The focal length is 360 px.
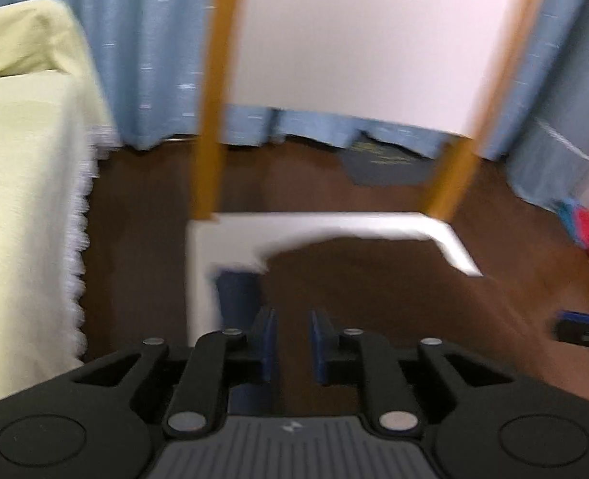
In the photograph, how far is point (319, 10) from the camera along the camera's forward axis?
11.38 inches

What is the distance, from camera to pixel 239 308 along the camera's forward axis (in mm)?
248

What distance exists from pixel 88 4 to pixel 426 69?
920 mm

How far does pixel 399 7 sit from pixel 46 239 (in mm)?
579

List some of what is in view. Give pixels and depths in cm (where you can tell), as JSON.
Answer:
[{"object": "brown garment", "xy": [371, 284]}, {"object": "white chair seat", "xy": [227, 231], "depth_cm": 43.5}]

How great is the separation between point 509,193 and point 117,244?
67.34 inches

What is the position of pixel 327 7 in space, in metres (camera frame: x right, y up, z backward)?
(0.032, 0.223, -0.289)

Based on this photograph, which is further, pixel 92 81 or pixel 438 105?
pixel 92 81

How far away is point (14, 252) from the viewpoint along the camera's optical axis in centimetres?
35.9

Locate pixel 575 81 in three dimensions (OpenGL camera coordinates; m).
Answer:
(1.291, 0.714, -1.123)

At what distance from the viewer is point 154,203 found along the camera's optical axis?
3.317 ft

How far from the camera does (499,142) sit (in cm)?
157.5

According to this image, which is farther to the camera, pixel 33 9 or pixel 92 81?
pixel 92 81

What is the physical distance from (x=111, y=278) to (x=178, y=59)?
26.97 inches

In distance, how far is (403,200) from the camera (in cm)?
126.7

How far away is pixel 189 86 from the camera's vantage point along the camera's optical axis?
3.428 ft

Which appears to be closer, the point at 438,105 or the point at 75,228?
the point at 438,105

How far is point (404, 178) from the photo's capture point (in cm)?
135.9
